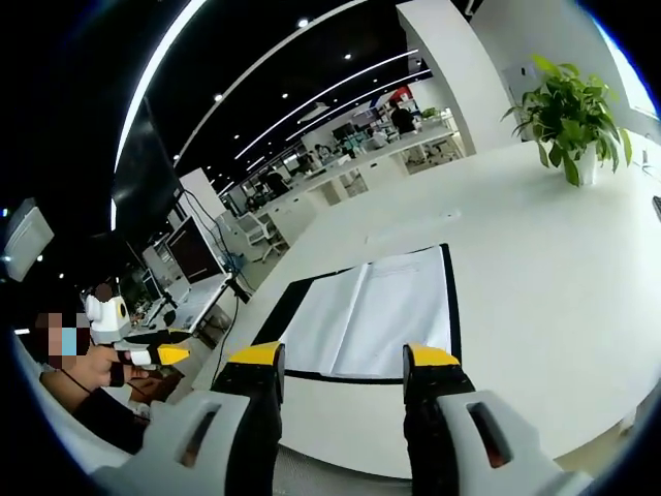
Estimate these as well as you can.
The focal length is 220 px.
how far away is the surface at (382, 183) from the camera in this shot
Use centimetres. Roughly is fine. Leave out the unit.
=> 245
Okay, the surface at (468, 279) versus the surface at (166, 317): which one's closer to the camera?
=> surface at (468, 279)
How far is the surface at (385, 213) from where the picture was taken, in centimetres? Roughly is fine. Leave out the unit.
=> 80
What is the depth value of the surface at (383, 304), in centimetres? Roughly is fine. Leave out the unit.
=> 40
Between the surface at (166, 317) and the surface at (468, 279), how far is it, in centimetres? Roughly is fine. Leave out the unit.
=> 99
